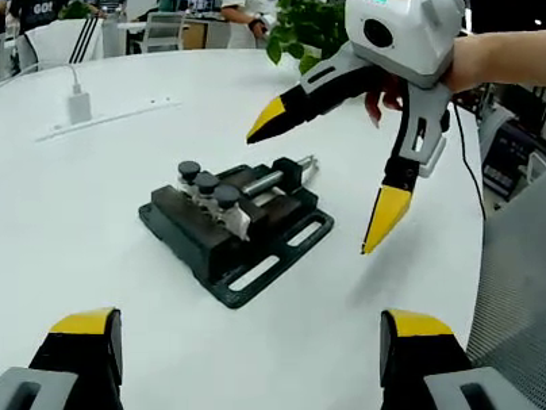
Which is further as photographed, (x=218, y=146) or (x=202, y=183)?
(x=218, y=146)

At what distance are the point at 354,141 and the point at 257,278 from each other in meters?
0.38

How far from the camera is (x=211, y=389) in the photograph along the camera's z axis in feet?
0.48

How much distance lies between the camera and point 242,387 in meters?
0.15

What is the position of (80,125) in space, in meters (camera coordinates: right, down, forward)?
(-0.311, -0.129, 0.377)

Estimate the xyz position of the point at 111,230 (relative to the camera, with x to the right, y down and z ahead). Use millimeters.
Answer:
(-144, 24, 227)

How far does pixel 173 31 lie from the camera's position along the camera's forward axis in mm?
2737

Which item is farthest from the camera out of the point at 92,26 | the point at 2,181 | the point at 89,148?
the point at 92,26

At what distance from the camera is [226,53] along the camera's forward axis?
44.93 inches

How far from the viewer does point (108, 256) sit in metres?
0.21

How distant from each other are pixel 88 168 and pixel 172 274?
0.19m

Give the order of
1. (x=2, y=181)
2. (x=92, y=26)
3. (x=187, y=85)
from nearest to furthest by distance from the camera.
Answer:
(x=2, y=181), (x=187, y=85), (x=92, y=26)

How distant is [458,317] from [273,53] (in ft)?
2.38

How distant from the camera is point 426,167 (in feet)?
0.57

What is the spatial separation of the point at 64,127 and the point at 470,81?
1.752ft

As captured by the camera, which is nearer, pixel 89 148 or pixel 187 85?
pixel 89 148

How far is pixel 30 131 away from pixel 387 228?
52.0 centimetres

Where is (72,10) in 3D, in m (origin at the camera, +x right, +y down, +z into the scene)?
(-2.125, -2.119, 1.985)

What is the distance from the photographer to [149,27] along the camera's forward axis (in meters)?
2.46

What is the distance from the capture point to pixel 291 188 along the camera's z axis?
0.29 metres

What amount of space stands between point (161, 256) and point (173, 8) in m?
4.43

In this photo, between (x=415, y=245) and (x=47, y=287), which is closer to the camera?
(x=47, y=287)

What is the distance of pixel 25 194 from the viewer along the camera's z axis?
0.23 meters
